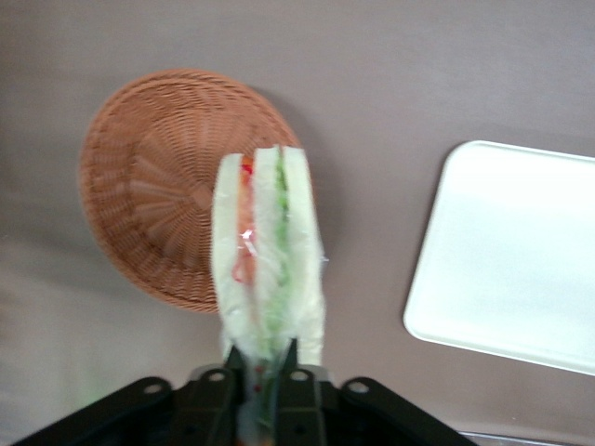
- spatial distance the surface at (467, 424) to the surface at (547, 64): 19.0 inches.
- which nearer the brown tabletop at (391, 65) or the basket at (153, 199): The brown tabletop.
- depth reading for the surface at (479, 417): 20.4 inches.
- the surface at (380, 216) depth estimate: 17.7 inches.
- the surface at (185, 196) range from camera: 18.5 inches.
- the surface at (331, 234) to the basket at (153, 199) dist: 9.4 inches.
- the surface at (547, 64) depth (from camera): 14.7 inches.
